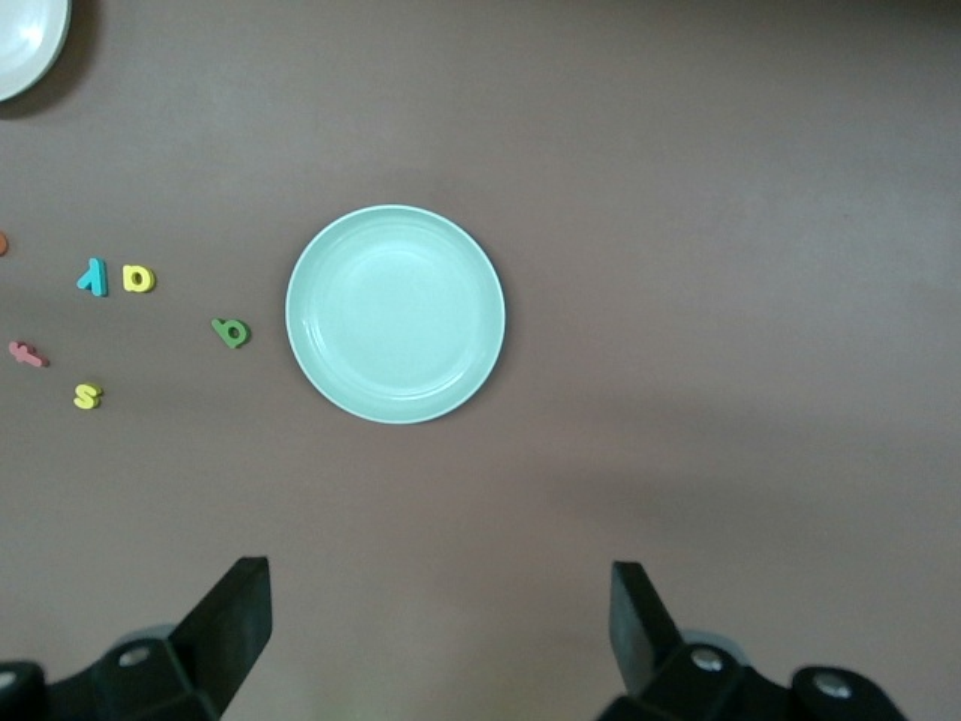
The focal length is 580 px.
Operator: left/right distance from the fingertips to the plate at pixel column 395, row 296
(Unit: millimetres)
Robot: 68 to the left
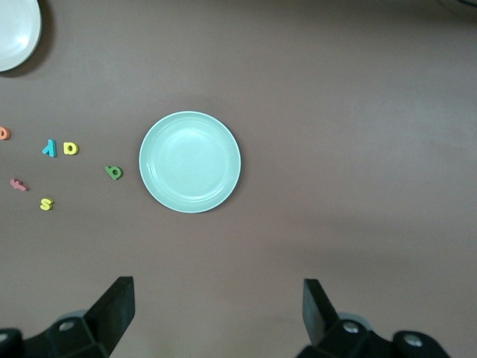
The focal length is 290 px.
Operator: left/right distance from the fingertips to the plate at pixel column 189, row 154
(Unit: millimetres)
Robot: 87 to the left
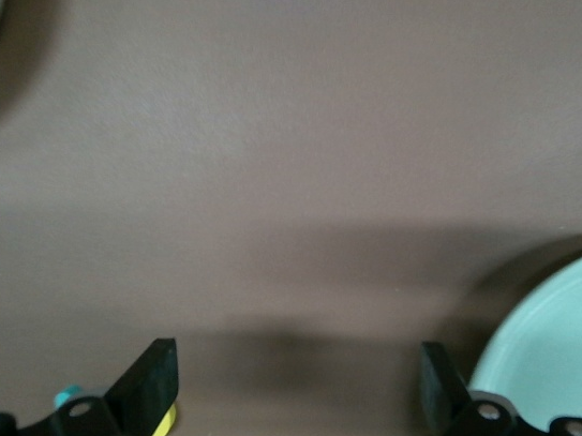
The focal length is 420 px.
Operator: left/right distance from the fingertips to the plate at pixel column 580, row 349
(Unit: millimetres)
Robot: 134 to the right
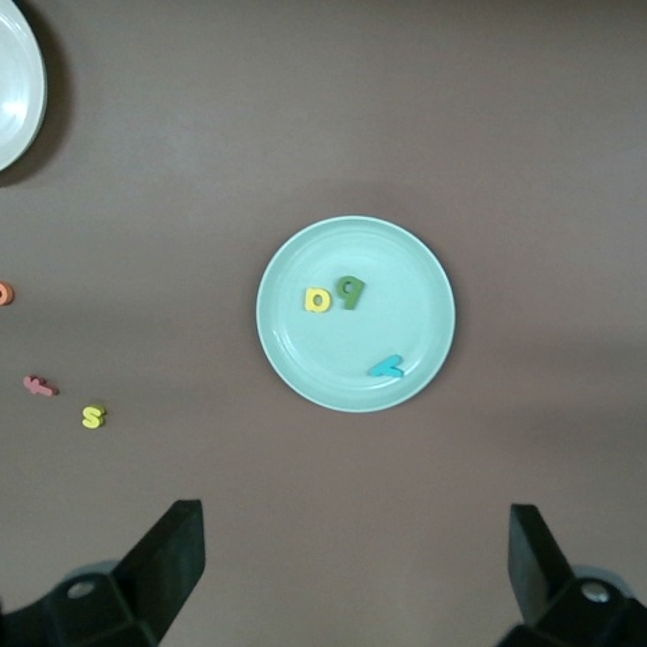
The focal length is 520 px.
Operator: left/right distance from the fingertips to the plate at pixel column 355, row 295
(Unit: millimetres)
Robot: 27 to the left
